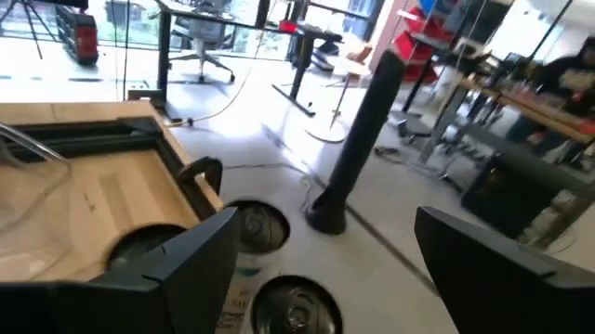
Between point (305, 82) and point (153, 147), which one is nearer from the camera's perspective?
point (153, 147)

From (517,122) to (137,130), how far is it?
2968 mm

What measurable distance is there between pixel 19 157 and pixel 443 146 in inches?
133.74

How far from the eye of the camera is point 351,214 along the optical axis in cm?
191.3

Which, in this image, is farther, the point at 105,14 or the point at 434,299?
the point at 105,14

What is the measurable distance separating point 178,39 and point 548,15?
345.1 cm

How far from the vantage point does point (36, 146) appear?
41.7 cm

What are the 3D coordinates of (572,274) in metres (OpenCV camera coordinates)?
(0.055, 0.022, 0.060)

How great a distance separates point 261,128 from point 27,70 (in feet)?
5.600

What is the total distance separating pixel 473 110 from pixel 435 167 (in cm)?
60.8

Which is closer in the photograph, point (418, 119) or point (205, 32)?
point (205, 32)

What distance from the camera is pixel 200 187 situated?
440mm

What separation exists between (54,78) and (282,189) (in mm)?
1855

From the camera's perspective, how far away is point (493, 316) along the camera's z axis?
69mm

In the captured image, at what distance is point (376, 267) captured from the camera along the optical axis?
1.606m

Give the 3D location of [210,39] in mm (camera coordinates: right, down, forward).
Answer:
(-883, -1235, 2886)

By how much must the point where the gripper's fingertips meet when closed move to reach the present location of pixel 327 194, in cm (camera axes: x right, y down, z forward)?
(12.5, 12.5, 149.9)

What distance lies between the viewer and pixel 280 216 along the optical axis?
228 mm

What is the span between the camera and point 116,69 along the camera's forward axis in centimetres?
256.4

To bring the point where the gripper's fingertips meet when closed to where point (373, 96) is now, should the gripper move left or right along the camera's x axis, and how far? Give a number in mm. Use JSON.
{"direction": "right", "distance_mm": 290}

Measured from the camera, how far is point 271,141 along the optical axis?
92.79 inches

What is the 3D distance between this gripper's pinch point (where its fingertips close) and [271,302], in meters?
0.086

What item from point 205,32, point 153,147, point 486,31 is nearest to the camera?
point 153,147

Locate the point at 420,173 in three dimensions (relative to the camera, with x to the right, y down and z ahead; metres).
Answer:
(1.068, 0.051, 2.714)

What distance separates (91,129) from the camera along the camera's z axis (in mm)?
489

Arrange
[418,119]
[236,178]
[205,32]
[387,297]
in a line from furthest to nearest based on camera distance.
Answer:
1. [418,119]
2. [205,32]
3. [236,178]
4. [387,297]

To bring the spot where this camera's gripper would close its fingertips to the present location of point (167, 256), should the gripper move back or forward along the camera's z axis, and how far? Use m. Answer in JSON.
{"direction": "back", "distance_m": 0.041}
